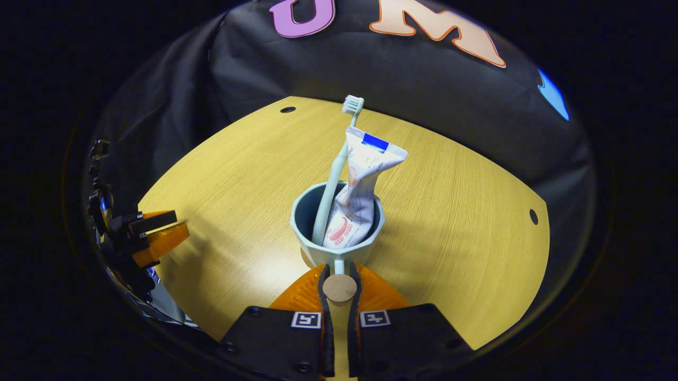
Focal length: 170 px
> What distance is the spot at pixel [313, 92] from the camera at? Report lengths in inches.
Around 20.9 inches.
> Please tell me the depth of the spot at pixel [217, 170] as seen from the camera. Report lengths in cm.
Around 35.2 centimetres.
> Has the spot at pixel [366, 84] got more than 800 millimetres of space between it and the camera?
No.
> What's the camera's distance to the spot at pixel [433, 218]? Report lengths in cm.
Around 25.7 centimetres.
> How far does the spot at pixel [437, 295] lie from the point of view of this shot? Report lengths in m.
Around 0.174 metres.
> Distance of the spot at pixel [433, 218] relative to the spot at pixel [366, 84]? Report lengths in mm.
Around 458 millimetres.
